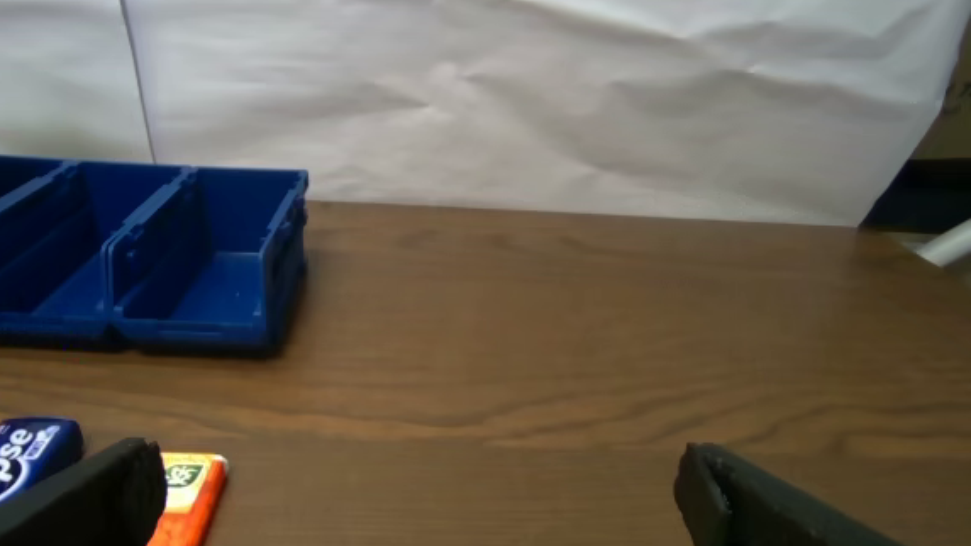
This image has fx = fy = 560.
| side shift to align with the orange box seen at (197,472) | Left: 0.116 m. |
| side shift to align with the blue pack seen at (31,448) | Left: 0.196 m. |
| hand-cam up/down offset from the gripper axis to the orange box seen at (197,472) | Down: 0.143 m. |
